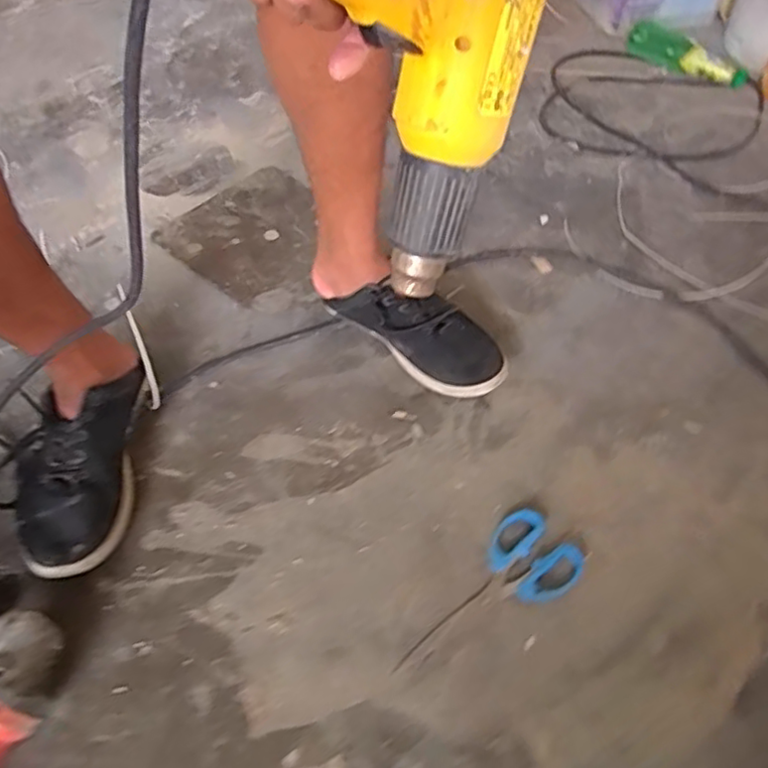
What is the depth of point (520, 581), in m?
0.576
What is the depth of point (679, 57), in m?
1.127
